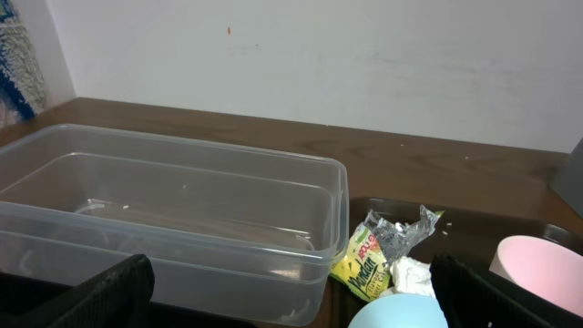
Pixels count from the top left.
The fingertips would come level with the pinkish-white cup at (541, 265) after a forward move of 102 mm.
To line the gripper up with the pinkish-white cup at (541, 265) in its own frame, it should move 196 mm to the right and 101 mm down.
